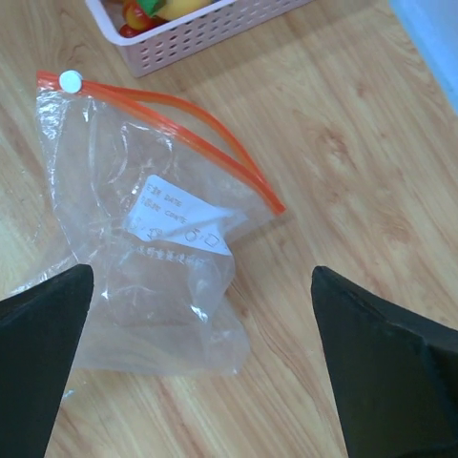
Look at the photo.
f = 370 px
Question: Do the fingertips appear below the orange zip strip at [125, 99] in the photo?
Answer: Yes.

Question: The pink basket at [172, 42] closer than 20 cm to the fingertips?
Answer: No

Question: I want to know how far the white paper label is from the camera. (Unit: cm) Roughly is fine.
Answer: Roughly 28 cm from the viewpoint.

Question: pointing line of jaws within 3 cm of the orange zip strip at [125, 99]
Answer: No

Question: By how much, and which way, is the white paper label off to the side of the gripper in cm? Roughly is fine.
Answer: From here, 3 cm to the left.

